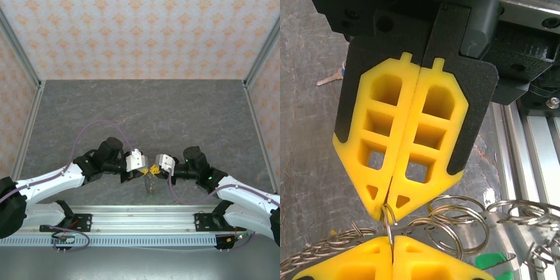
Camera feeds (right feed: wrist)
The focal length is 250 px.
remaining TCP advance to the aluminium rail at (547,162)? 16.6 centimeters.
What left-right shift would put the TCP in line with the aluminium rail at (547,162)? Right by 16.1 centimeters.
